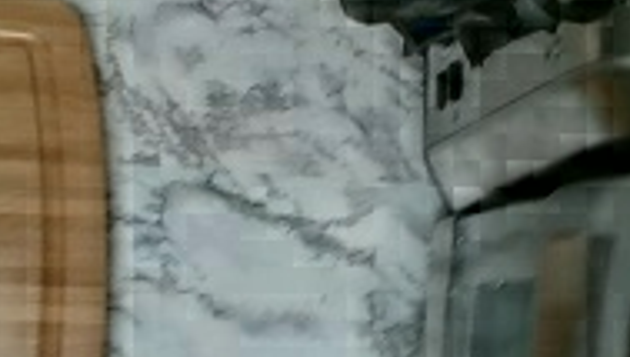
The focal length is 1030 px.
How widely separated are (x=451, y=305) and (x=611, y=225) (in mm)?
163

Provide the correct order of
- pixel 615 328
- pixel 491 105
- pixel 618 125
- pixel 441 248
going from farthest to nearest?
pixel 441 248 > pixel 491 105 > pixel 618 125 > pixel 615 328

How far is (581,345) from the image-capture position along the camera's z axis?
9.46 inches

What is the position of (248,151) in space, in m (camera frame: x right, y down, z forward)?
(-0.030, -0.012, 0.460)

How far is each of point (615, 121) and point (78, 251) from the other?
0.714ft

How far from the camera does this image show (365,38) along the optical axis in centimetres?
48.0

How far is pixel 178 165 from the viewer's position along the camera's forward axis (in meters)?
0.45

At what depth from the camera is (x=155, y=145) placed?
0.45 m

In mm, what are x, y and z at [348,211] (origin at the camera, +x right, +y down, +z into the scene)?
(15, 15, 465)

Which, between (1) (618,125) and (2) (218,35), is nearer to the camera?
(1) (618,125)

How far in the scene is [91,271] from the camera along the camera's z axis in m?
0.42

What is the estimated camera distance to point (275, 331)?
0.45 m

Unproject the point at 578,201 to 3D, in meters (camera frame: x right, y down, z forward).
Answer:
(0.065, 0.006, 0.257)

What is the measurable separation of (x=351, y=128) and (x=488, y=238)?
0.11 m

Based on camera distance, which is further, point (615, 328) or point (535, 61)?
point (535, 61)

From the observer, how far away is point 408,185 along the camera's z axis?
0.47m

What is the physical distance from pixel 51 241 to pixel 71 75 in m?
0.07

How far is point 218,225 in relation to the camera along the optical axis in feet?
1.48

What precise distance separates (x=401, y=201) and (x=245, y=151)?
7.5cm

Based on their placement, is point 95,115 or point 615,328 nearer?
point 615,328

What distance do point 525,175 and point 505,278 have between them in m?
0.04

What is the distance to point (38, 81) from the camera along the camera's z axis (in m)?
0.43

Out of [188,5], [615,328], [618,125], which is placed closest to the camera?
[615,328]
